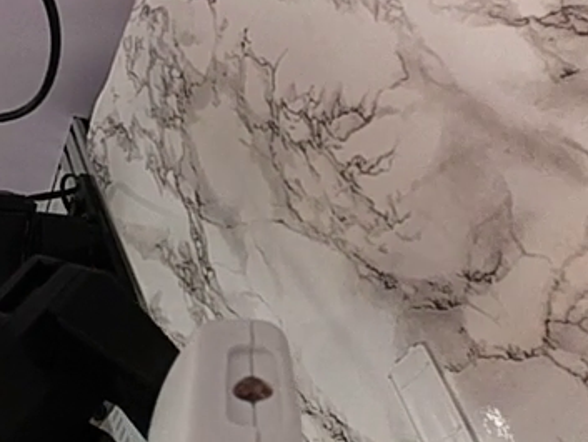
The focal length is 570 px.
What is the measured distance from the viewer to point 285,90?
0.334 metres

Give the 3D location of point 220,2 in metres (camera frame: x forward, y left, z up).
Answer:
(0.410, 0.052, 0.165)

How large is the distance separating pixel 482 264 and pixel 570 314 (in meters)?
0.044

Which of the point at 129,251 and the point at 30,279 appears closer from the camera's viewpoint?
the point at 30,279

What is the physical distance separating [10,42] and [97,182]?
0.204m

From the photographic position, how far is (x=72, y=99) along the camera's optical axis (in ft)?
2.207

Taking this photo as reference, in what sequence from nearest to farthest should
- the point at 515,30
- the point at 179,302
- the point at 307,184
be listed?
1. the point at 515,30
2. the point at 307,184
3. the point at 179,302

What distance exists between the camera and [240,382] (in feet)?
0.234

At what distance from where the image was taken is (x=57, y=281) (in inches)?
5.84

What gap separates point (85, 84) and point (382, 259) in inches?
21.04

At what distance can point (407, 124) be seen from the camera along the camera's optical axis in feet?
0.849

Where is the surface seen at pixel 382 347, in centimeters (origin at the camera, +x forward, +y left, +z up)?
(25.4, -4.1, -5.7)

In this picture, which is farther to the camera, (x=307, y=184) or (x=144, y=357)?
(x=307, y=184)

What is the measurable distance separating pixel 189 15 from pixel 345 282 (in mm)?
287

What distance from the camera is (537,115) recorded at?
0.206 m

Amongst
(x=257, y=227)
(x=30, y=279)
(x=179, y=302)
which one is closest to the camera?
(x=30, y=279)

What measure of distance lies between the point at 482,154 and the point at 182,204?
0.833 ft

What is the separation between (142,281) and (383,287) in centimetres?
26.1

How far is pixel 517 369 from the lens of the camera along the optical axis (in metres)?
0.200

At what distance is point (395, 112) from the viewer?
0.869ft

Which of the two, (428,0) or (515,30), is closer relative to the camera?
(515,30)

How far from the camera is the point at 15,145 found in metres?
0.683

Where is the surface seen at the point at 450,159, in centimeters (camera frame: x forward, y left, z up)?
(23.7, -6.7, 2.6)
